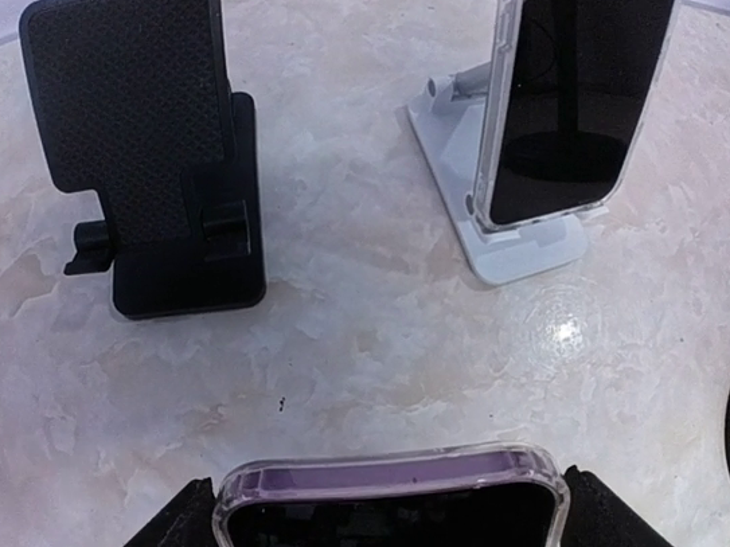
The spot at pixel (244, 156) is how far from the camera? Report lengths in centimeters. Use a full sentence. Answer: From where the picture was taken, the spot at pixel (244, 156) is about 22.3 cm away.
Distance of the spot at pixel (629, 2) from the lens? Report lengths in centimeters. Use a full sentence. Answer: The estimated depth of the spot at pixel (629, 2) from the camera is 12.2 cm.
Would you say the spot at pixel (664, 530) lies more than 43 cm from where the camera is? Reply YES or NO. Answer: NO.
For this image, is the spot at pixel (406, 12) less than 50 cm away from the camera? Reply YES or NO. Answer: YES.
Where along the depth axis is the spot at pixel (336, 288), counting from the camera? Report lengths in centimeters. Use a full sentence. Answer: From where the picture was taken, the spot at pixel (336, 288) is about 21.1 cm away.
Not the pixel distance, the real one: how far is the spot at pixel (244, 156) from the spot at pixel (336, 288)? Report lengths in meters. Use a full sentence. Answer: As the crow flies, the spot at pixel (244, 156) to the spot at pixel (336, 288) is 0.080 m.
